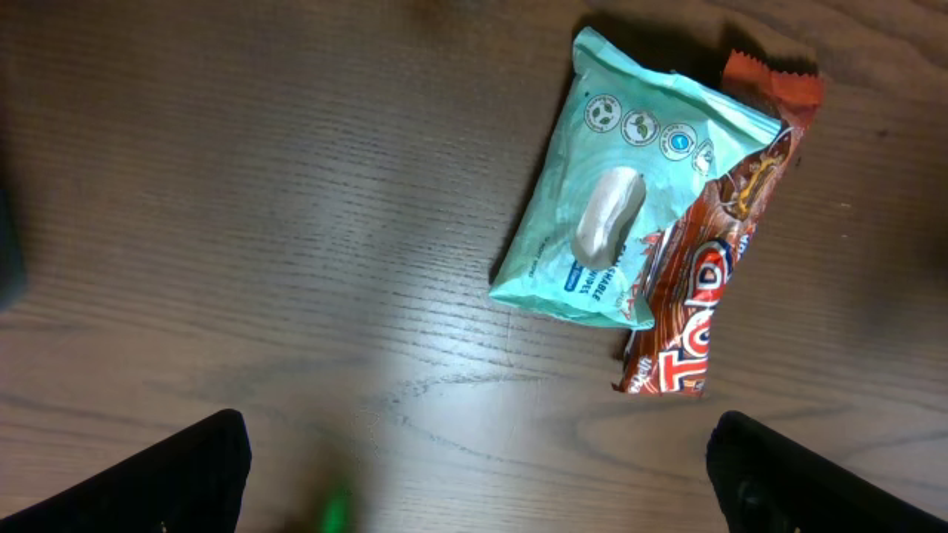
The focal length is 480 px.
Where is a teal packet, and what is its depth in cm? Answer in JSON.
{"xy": [653, 133], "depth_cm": 17.9}
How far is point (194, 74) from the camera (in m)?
0.199
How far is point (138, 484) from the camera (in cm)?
6.6
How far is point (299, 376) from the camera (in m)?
0.276
